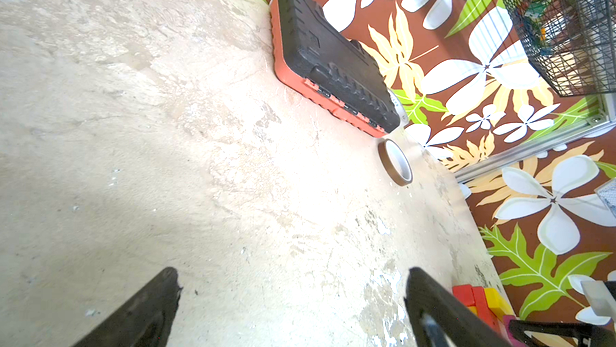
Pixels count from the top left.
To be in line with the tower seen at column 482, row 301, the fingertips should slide 11.7 in to the right.
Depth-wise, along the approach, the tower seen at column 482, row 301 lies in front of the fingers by 6.2 in.
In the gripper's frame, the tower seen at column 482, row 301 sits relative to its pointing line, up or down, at 10.6 in down.
